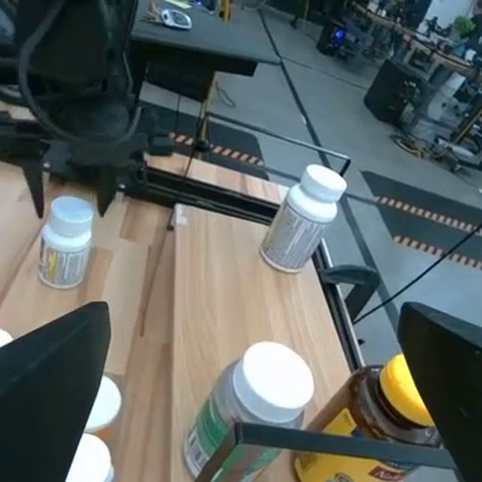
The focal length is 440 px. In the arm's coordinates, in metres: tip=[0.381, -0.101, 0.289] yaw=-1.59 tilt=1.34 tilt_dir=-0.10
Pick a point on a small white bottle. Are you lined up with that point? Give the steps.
Small white bottle: at (66, 234)
Going straight down, the gripper lands: below the picture
Error right in the picture ~ -0.103 m
Error up in the picture ~ 0.293 m
Picture right, in the arm's axes = (cos(yaw), sin(yaw)) = (cos(-1.59), sin(-1.59)) = (-0.019, -1.000)
Picture up, in the arm's axes = (-sin(yaw), cos(yaw)) = (1.000, -0.019)
Move = error right * picture right + error up * picture up = -0.103 * (-0.019, -1.000) + 0.293 * (1.000, -0.019) = (0.295, 0.097) m
Goal = tip + move = (0.381, -0.101) + (0.295, 0.097) = (0.676, -0.004) m
Length of the move = sqrt(0.295**2 + 0.097**2) = 0.311 m
Lined up (within 0.02 m)? 0.311 >= 0.02, so no
